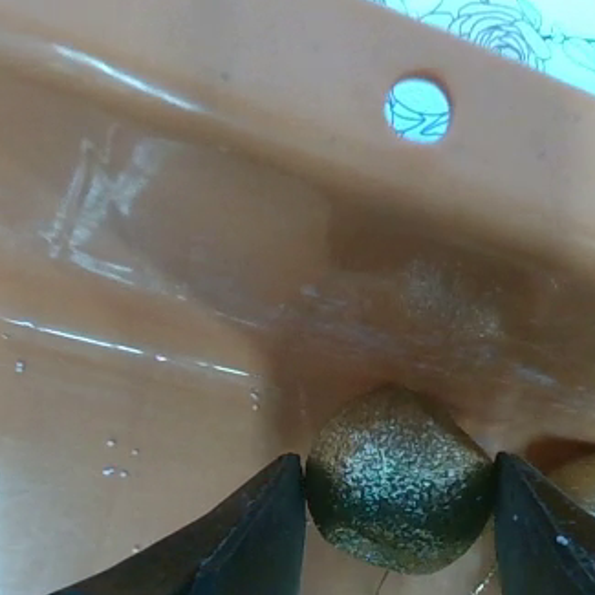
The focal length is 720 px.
[request] Viewed in portrait after a clockwise quarter-turn, does the gold glitter bauble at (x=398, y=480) lie toward the bottom or top?
[reply] Bottom
[request] If I add a logo on one half, which half makes it overlap the gold glitter bauble, left or right?
[reply] Right
